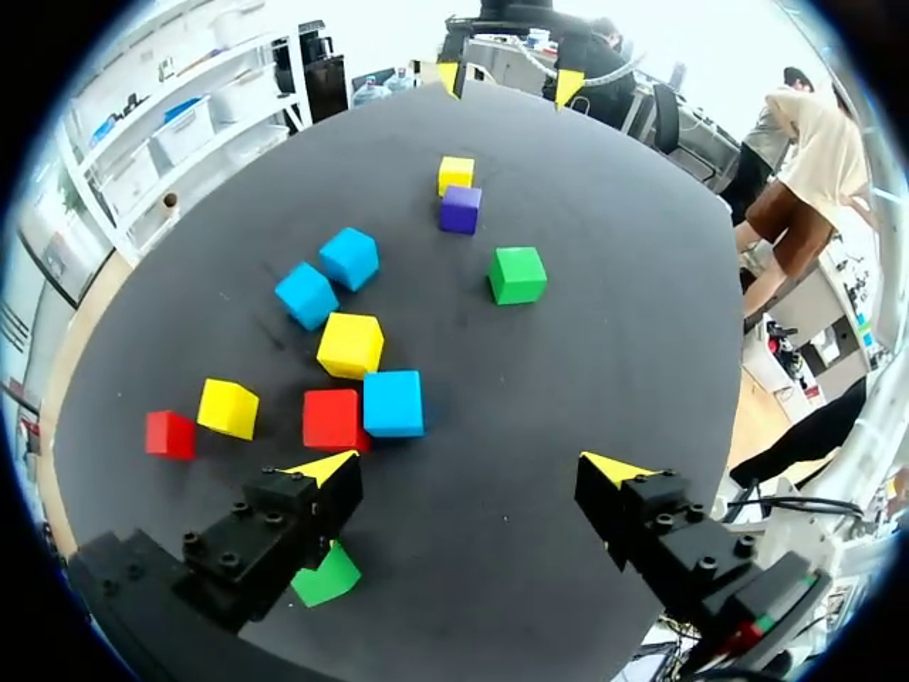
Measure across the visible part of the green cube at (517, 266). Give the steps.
Physical size ≈ 4.0 cm
Opposite edges: (517, 247), (517, 303)
Apparent size = 303 - 247 = 56 px
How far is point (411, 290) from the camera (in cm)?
21.4
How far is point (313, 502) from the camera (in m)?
0.067
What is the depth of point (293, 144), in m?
0.317
